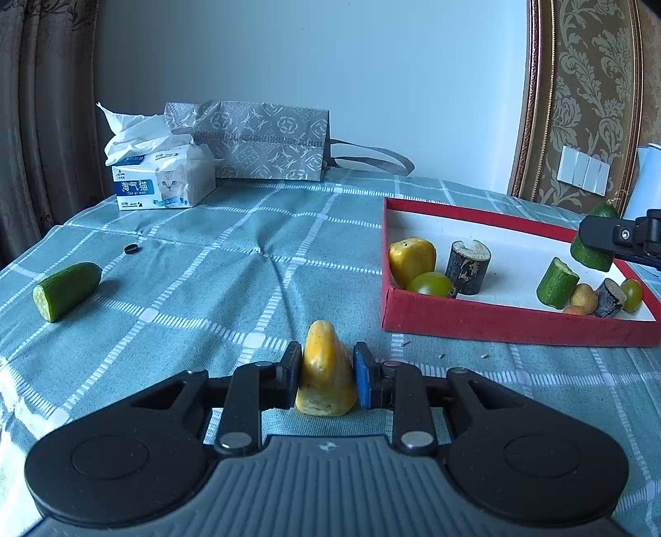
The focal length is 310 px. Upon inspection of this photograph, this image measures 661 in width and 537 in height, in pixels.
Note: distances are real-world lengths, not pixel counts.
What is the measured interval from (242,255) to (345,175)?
0.32 metres

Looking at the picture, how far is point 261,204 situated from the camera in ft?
1.28

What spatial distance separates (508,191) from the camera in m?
0.62

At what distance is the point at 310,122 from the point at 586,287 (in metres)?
0.42

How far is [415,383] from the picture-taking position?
0.281 feet

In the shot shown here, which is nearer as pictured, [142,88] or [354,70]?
[354,70]

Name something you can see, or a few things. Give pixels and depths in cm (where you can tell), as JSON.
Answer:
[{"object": "small black cap", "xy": [131, 249], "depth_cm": 27.3}, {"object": "checked green tablecloth", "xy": [231, 264], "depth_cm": 26.4}, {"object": "curtain", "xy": [41, 112]}, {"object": "red-walled tray", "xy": [517, 324], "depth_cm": 17.9}]

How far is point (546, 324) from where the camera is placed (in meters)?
0.17

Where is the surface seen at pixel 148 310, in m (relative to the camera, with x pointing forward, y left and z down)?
(0.204, 0.135, 0.027)

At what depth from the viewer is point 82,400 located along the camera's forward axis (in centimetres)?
12.8

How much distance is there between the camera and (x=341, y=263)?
0.28 m

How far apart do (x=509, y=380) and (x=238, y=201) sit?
373 mm

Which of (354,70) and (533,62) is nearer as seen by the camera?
(533,62)

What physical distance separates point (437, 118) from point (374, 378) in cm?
71.7

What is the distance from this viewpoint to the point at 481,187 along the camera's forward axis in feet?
2.28

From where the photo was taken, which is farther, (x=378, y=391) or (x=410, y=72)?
(x=410, y=72)

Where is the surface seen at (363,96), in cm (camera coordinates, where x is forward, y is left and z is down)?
(64.6, -8.6, -42.6)

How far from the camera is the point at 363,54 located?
59.1 cm
